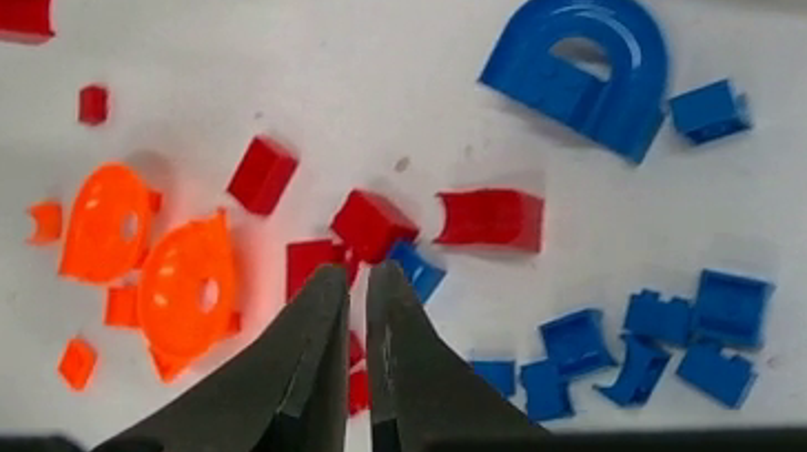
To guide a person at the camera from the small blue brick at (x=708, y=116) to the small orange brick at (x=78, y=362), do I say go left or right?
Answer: left
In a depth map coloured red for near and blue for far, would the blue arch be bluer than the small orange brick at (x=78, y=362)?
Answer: no
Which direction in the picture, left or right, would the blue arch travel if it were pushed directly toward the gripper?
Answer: left
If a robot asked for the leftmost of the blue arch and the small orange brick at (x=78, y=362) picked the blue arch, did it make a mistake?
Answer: yes
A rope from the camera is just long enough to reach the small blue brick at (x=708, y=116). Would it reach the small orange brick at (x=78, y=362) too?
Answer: no
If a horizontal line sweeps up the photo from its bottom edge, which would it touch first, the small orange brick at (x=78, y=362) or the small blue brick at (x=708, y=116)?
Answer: the small orange brick
